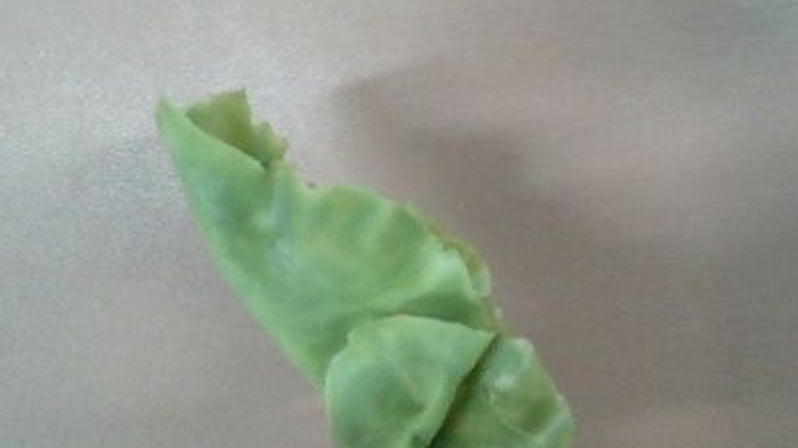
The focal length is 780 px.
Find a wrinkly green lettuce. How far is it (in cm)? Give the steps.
Position in the image: (375, 303)
Edges: (269, 331), (437, 230)
Size in pixels = √((437 - 269)² + (331 - 230)²) = 196 px
Real size ≈ 3.3 cm
Depth = focal length · real size / size in pixels = 780 · 3.3 / 196 = 13.1 cm
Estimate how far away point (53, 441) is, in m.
0.223
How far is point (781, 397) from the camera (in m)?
0.210
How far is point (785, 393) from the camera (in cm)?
21.0
